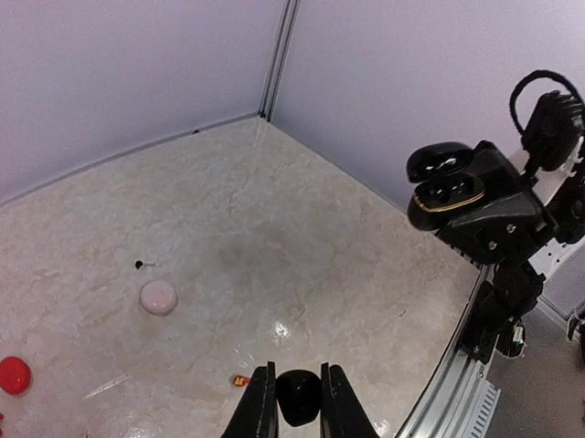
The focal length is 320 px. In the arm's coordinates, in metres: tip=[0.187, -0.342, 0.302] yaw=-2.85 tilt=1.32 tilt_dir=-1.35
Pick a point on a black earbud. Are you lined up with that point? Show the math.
Black earbud: pixel (298, 400)
Where the gripper would land if lowered straight down: below the picture
Error right in the picture ~ -0.001 m
Error up in the picture ~ -0.010 m (as if seen from straight overhead; perspective puts the point's pixel above the landing spot)
Picture right, in the arm's axes = (cos(yaw), sin(yaw)) = (cos(-2.85), sin(-2.85)) = (-0.958, -0.287)
Picture up, in the arm's axes = (-sin(yaw), cos(yaw)) = (0.287, -0.958)
Move = error right * picture right + error up * picture up = -0.001 * (-0.958, -0.287) + (-0.010) * (0.287, -0.958) = (-0.002, 0.010) m
New position = tip + move = (0.187, -0.342) + (-0.002, 0.010) = (0.185, -0.332) m
Distance to move = sqrt((-0.002)**2 + 0.010**2) = 0.010 m
Lined up (within 0.02 m)? 0.010 < 0.02, so yes
